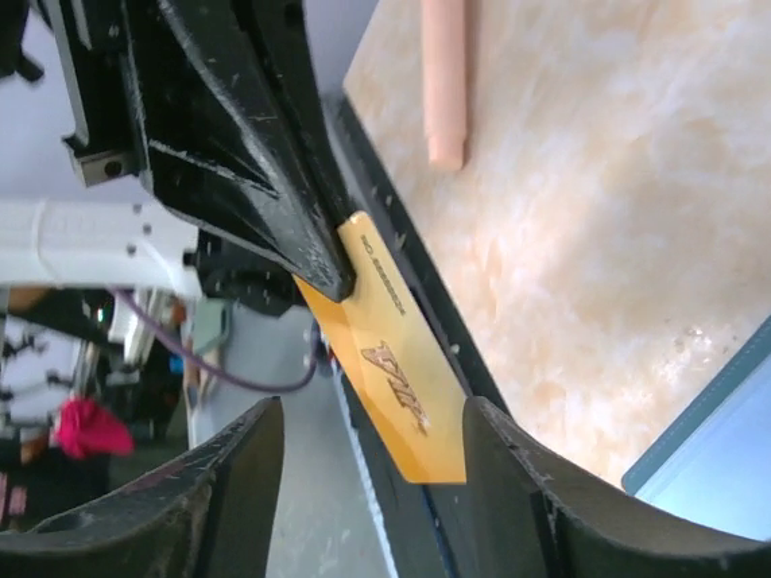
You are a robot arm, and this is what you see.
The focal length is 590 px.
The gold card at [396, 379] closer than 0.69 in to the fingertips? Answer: no
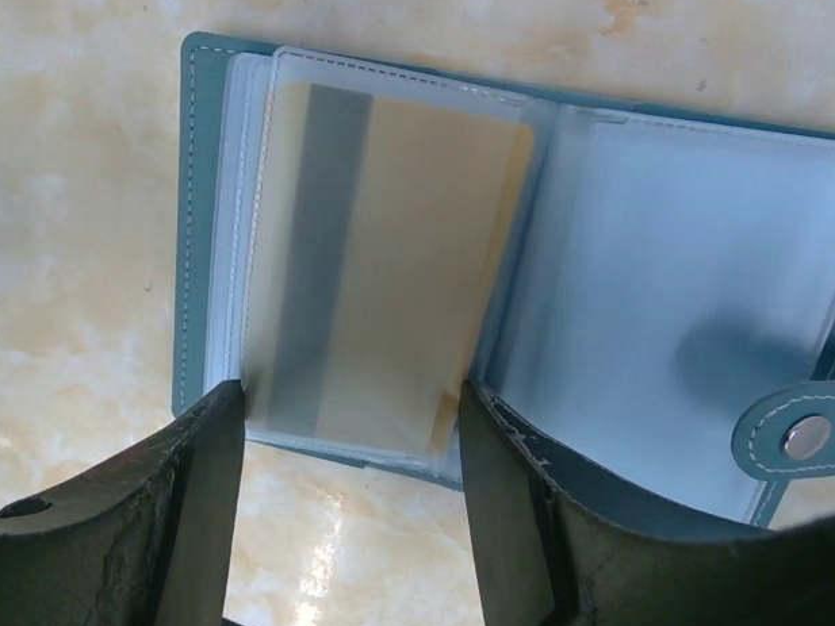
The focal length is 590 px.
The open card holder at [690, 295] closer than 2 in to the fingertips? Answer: no
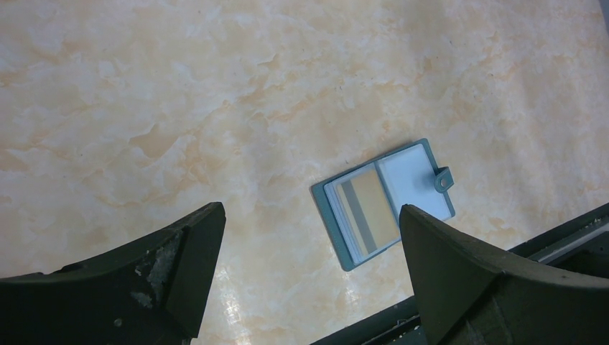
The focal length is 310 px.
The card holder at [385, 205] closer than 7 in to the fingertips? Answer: no
